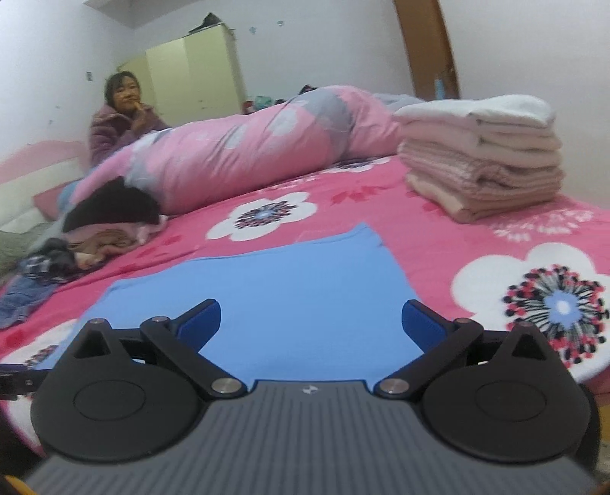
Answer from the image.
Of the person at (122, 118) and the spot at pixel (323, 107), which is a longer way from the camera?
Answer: person at (122, 118)
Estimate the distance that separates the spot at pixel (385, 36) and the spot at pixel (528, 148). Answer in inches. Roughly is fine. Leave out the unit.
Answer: 102
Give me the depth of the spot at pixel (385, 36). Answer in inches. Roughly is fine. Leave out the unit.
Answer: 85
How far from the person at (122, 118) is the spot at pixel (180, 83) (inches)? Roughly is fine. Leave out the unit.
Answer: 49
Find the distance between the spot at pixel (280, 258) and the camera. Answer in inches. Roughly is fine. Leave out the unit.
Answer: 15
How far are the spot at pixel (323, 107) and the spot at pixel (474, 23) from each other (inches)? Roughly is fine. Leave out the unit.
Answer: 52
